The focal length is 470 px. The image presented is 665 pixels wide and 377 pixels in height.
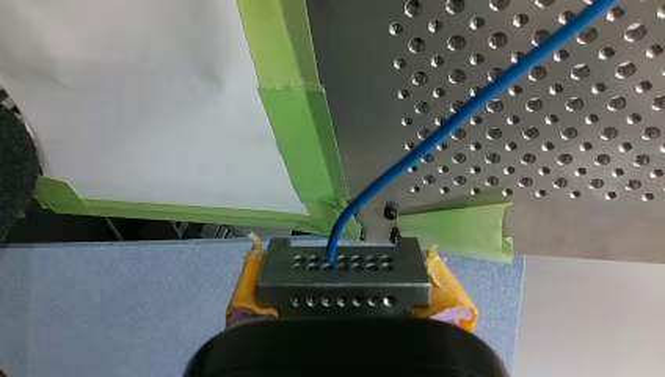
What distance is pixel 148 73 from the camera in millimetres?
322

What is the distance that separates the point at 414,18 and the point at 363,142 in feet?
0.307

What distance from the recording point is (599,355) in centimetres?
68.6

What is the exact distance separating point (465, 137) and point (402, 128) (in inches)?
1.53

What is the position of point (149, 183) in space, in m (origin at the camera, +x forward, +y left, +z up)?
(0.423, 0.165, 0.017)

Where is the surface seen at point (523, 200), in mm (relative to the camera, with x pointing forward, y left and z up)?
(320, -127, 1)

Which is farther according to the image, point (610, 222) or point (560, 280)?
point (560, 280)

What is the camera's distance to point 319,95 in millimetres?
295

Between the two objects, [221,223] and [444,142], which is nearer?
[444,142]

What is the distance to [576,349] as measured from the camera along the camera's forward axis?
69.2cm

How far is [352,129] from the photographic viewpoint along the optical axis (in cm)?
31.0

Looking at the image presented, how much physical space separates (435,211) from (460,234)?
2.5 centimetres

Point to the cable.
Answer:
(471, 110)

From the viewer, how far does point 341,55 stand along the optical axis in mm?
270

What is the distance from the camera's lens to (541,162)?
0.959 ft

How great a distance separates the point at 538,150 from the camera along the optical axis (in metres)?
0.285

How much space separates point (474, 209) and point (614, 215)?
87mm

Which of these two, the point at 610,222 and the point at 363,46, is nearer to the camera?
the point at 363,46
